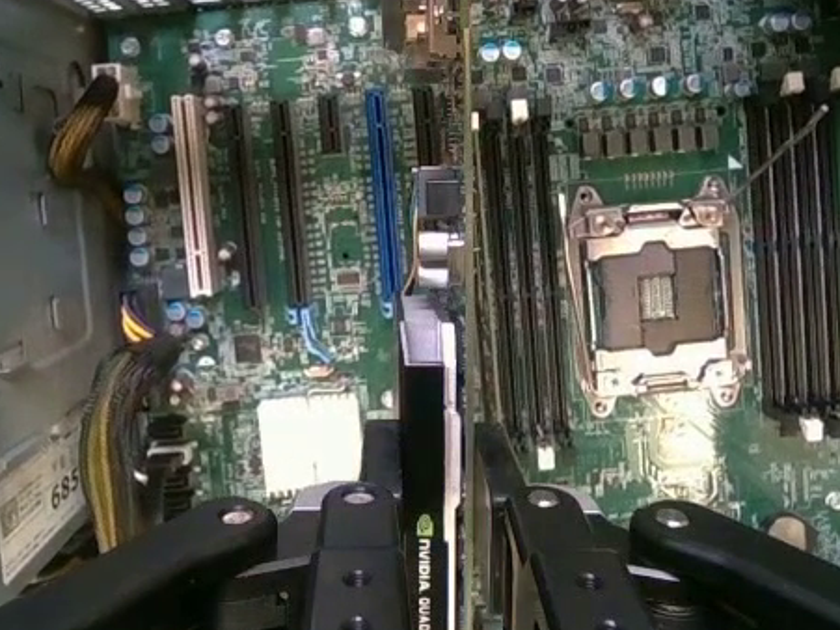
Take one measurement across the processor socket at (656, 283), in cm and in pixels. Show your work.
Real span: about 8.1 cm
Endpoints: (650, 204), (664, 390)
Span in pixels = sqrt((664 - 650)^2 + (390 - 204)^2) = 187 px
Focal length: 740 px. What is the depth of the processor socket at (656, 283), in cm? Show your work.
Distance = focal length * real span / span in pixels = 740 * 8.1 / 187 = 32.1 cm
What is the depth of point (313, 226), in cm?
32.2
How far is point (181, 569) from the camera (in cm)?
9.2
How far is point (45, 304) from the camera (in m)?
0.264
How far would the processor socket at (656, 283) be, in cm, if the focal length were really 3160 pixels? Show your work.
Distance = focal length * real span / span in pixels = 3160 * 8.1 / 187 = 136.9 cm
